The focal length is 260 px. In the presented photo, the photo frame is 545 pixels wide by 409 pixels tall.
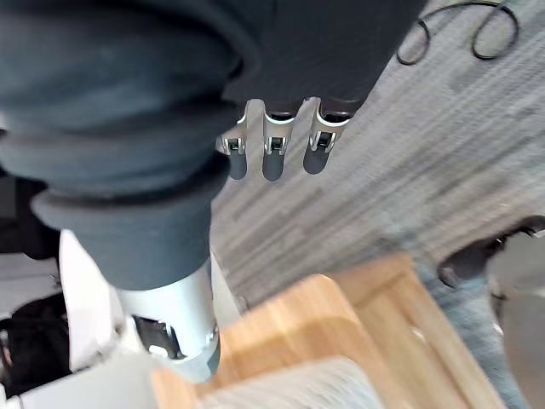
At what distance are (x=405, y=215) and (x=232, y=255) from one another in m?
0.58

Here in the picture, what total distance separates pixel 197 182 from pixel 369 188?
2.028 feet

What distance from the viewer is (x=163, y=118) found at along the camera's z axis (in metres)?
0.04

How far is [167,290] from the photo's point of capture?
0.06 meters

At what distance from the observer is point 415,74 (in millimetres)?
545

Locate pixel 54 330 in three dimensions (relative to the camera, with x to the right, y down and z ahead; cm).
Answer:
(-87.1, 48.3, 106.3)

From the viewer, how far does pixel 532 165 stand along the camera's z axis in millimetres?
437

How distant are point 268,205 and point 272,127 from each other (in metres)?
0.66

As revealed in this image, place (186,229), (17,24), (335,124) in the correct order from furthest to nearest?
(335,124), (186,229), (17,24)

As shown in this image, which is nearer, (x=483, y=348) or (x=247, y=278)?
(x=483, y=348)

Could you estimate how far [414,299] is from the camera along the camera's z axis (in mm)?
457

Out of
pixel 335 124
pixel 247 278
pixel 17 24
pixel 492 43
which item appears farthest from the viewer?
pixel 247 278

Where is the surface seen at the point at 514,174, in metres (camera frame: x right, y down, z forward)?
(0.443, -0.070, 0.453)

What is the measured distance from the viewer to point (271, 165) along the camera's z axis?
0.554 feet

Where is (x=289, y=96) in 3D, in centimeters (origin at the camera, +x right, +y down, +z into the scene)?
(0.6, -2.9, 6.4)

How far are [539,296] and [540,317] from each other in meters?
0.03

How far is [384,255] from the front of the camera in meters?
0.59

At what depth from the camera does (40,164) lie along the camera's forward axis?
4.2 cm

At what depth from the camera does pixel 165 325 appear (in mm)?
66

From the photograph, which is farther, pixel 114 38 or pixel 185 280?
pixel 185 280

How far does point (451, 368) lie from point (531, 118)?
17.49 inches

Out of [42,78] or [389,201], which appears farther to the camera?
[389,201]

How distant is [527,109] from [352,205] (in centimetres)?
34.9
